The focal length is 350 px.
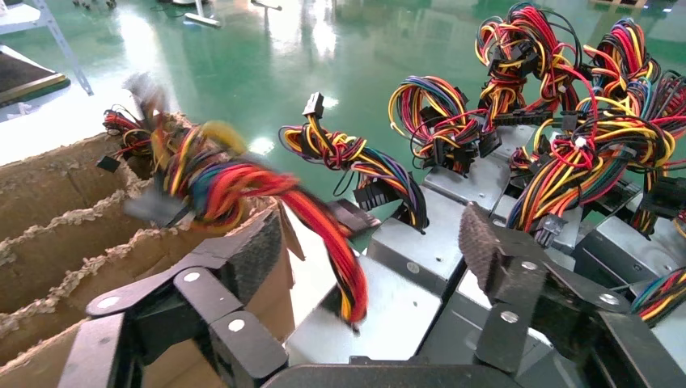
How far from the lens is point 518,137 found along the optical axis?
0.34 m

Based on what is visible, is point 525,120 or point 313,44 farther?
point 313,44

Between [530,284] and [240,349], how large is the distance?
7.7 cm

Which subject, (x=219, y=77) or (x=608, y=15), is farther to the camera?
(x=608, y=15)

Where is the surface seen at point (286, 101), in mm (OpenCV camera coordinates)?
(-396, -649, 2370)

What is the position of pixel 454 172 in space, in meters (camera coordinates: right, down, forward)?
(0.093, -0.022, 0.302)

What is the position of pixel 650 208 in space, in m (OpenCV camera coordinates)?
(0.203, 0.007, 0.233)

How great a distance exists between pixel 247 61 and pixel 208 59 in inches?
12.80

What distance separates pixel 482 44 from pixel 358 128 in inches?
70.28

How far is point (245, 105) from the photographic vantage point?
7.639 feet

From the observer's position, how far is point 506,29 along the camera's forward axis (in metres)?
0.34

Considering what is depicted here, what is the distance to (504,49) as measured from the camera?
0.33m

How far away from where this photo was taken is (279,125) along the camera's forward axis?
2.17 m

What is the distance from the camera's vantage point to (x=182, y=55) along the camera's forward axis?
288.8 cm

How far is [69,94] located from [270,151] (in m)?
0.94

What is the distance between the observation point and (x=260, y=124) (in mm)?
2163

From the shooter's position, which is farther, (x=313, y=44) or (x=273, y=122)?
(x=313, y=44)

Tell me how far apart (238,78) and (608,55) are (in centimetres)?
265.0

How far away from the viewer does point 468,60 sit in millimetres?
2893

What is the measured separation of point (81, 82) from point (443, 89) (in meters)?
1.88

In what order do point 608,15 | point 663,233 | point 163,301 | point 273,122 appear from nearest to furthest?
point 163,301, point 663,233, point 273,122, point 608,15

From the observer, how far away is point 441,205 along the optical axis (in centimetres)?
27.4

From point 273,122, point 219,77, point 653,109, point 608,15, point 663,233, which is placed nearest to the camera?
point 653,109
